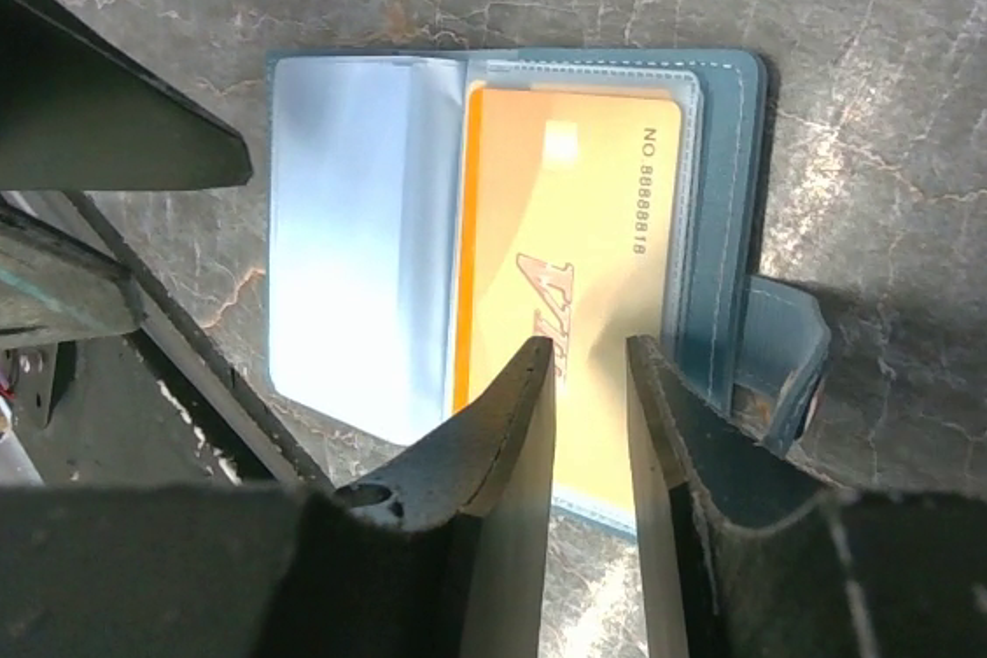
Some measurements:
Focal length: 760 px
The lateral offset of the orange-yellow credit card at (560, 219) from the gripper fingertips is 0.3 in left.
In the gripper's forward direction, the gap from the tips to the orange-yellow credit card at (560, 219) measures 1.1 in.
